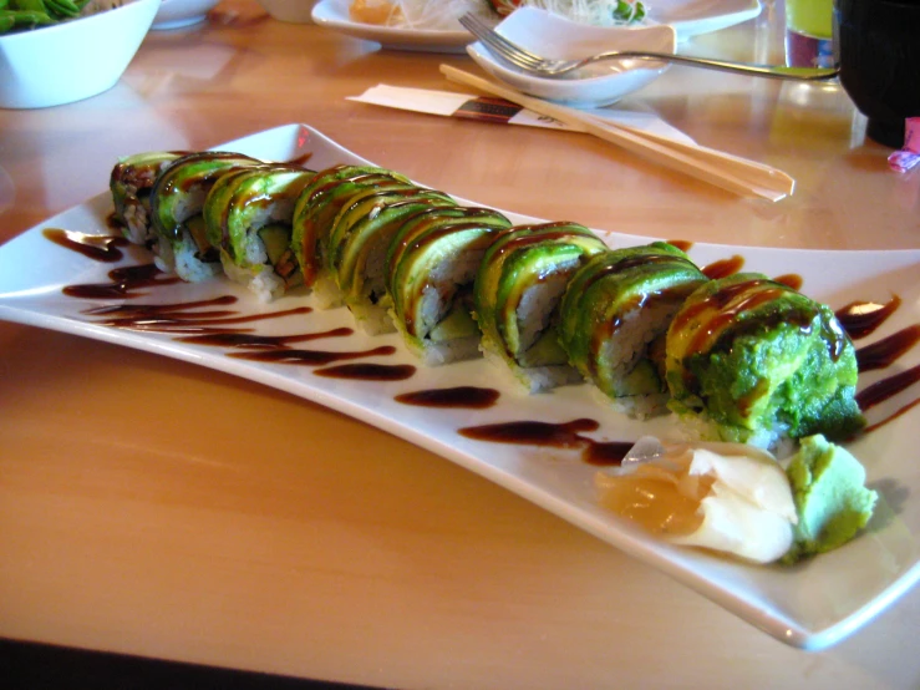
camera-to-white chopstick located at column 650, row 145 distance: 445 mm
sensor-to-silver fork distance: 490 mm
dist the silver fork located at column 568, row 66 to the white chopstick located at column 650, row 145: 68 mm
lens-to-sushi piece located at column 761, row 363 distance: 282 mm
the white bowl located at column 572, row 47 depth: 521 mm
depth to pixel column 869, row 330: 320 mm
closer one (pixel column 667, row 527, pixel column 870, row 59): pixel column 667, row 527
